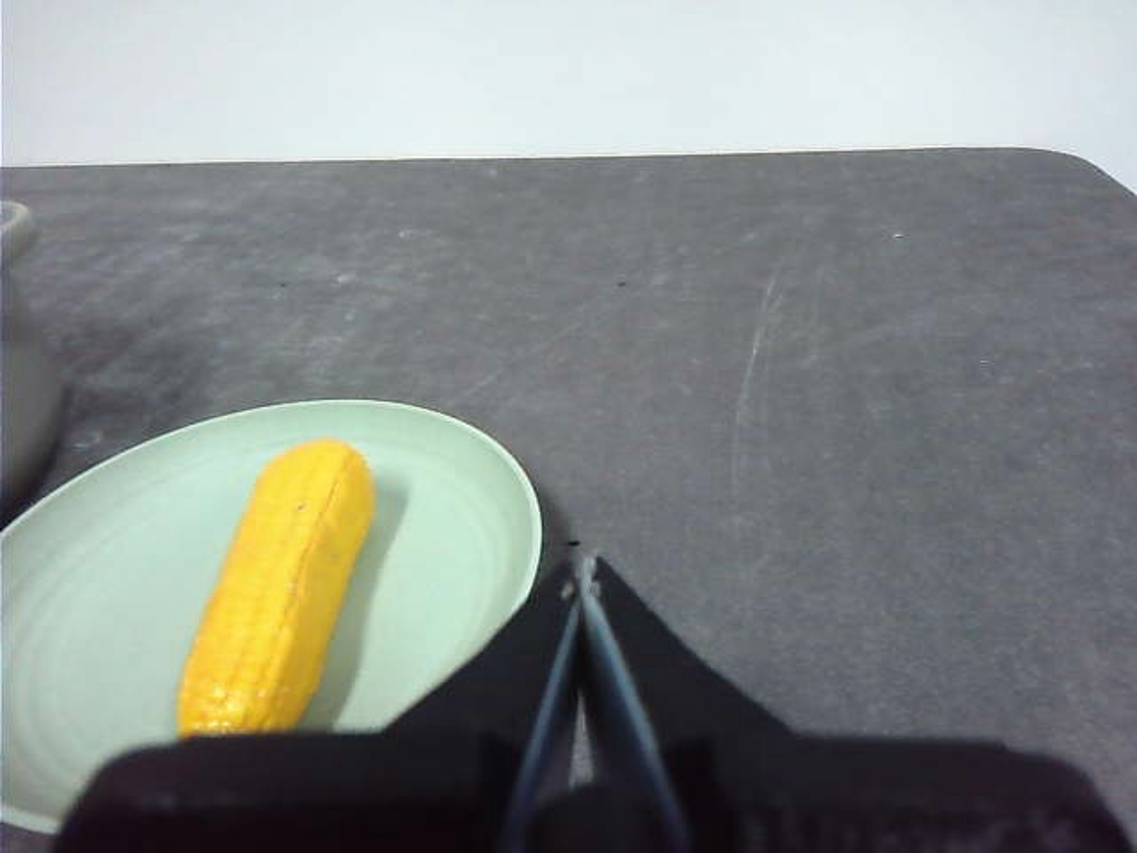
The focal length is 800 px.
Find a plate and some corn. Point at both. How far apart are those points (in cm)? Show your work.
Plate: at (112, 560), depth ≈ 30.9 cm
Corn: at (254, 667), depth ≈ 22.6 cm
Gap across the image ≈ 9.0 cm
Depth gap = 30.9 − 22.6 = 8.3 cm
Total distance = √(gap across the image² + depth gap²) = √(9.0² + 8.3²) = 12.2 cm
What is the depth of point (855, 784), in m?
0.054
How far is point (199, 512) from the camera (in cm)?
33.1
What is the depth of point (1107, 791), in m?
0.222
